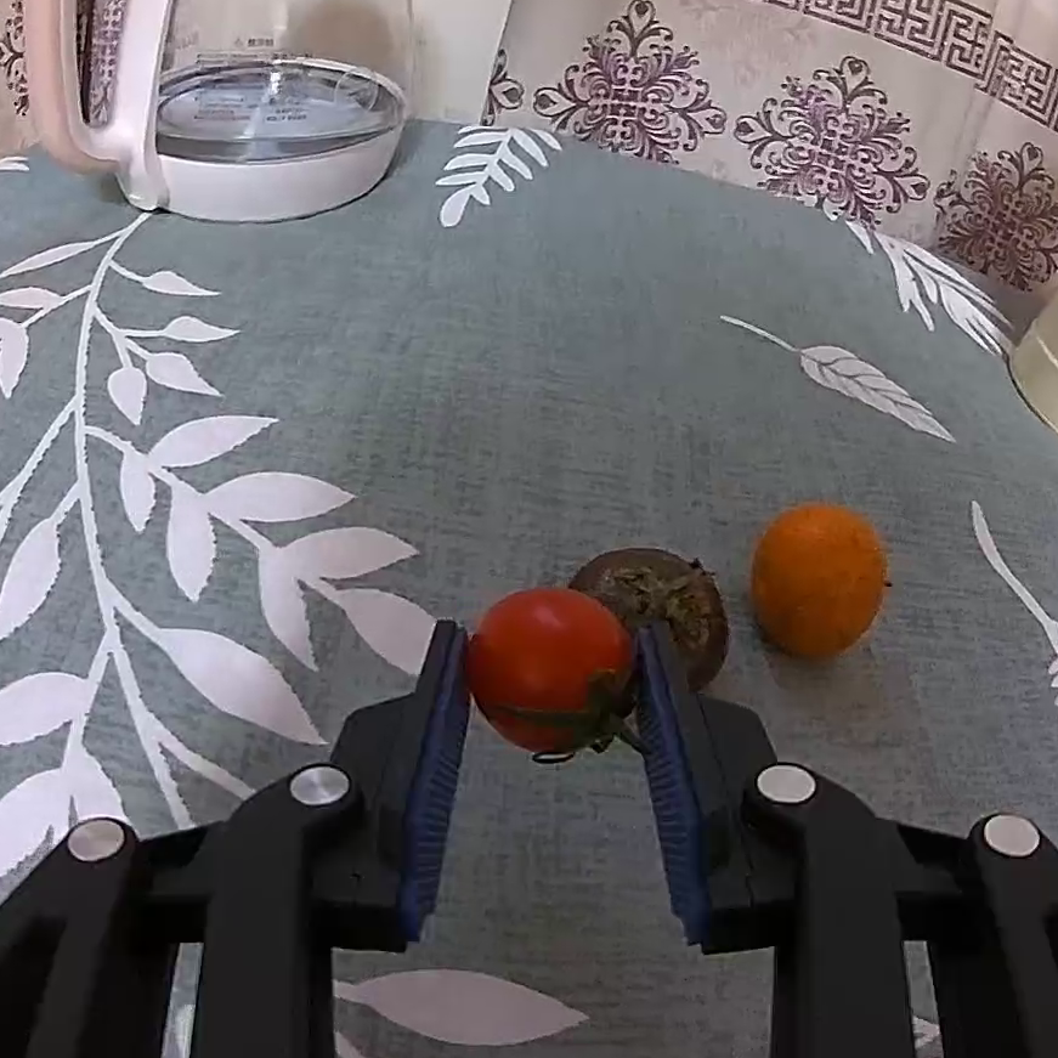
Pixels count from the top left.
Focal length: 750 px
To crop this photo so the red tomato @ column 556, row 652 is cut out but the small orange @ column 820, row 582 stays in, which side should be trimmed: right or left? left
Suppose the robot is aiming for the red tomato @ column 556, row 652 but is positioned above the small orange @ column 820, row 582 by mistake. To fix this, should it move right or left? left
